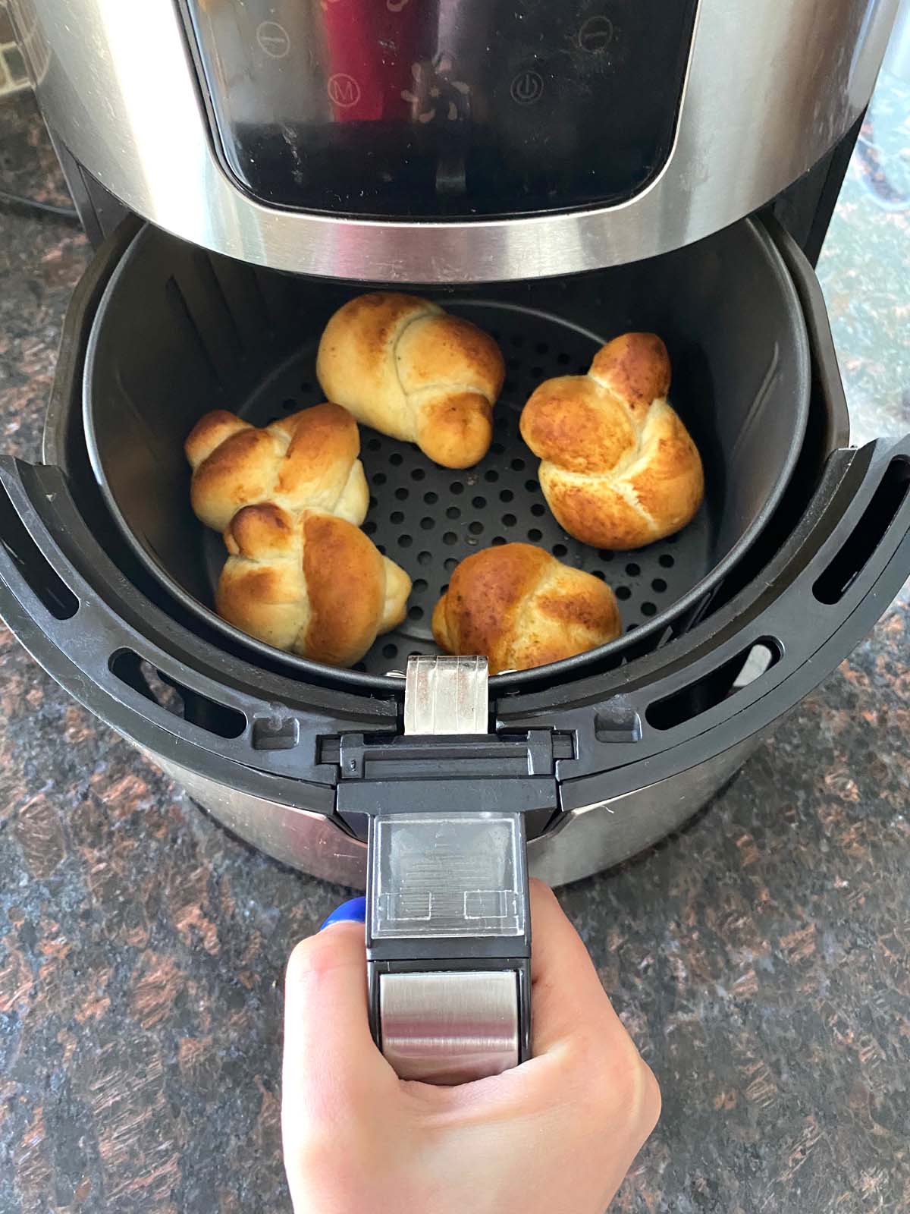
The golden brown bread roll near <616, 447> measures 6.2 centimetres across.
The longest side of the air fryer basket is approximately 23.0 centimetres.
From the viewpoint of this photo, the air fryer basket is 42.6 centimetres away.
From the viewpoint of this photo, the golden brown bread roll near <616, 447> is 39.0 centimetres away.
